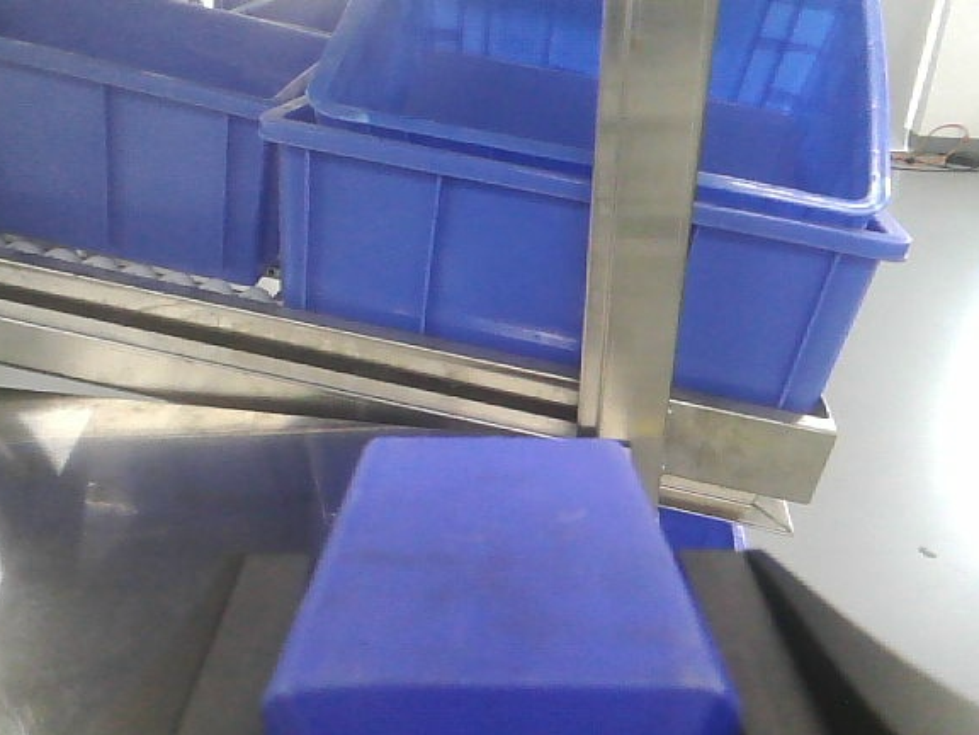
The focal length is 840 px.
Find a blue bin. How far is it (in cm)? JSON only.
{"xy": [104, 114], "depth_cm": 68.8}
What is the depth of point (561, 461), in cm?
11.5
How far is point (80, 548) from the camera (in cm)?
50.1
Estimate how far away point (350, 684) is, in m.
0.07
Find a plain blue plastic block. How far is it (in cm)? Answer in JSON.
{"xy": [500, 654], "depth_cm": 7.8}
